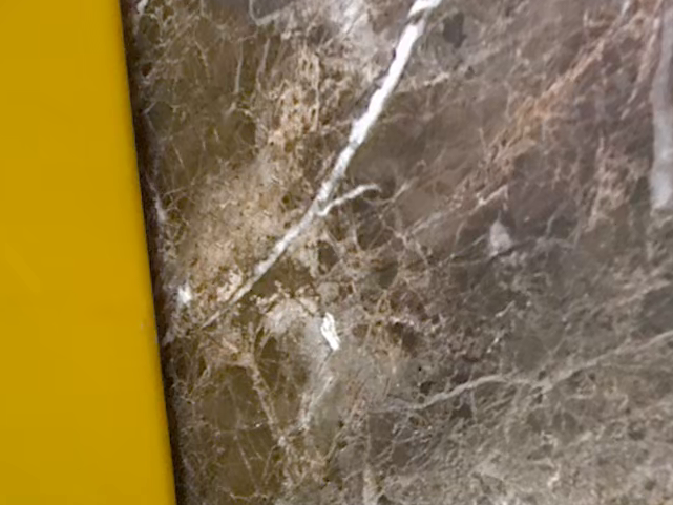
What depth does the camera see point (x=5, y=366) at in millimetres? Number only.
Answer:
242
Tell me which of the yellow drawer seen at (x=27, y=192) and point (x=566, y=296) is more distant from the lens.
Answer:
yellow drawer seen at (x=27, y=192)
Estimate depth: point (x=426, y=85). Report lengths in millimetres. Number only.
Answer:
212
